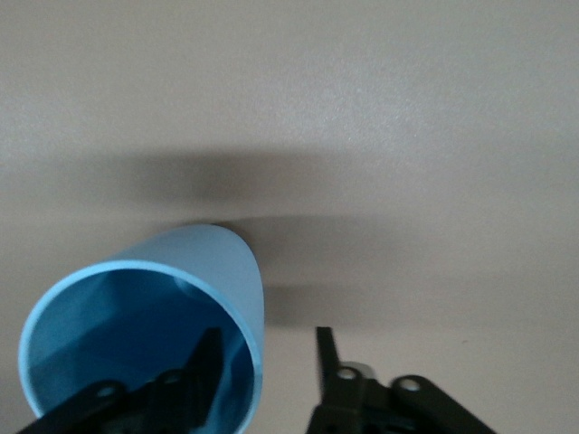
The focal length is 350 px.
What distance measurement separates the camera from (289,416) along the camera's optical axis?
0.23 meters

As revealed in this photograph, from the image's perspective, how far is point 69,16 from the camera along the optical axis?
0.603 ft

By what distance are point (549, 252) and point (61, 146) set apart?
0.29 meters

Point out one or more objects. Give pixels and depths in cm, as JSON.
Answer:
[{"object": "cup", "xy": [194, 272], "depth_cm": 12.0}]

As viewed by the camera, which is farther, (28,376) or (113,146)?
(113,146)

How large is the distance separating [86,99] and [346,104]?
0.472 ft

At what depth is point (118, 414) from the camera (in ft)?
0.34

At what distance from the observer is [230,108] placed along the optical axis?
0.19 metres

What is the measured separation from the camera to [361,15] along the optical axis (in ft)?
0.60

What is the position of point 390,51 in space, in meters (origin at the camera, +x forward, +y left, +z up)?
(0.187, -0.053, 0.089)

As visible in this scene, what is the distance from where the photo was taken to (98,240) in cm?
20.9

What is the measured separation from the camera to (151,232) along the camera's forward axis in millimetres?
208

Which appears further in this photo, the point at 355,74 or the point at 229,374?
the point at 355,74

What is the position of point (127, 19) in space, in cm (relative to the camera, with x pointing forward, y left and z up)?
(18.4, 8.7, 10.6)

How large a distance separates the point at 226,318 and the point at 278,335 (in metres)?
0.04

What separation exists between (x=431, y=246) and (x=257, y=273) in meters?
0.10

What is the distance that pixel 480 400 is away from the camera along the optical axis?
0.23m

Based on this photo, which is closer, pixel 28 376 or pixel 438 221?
pixel 28 376
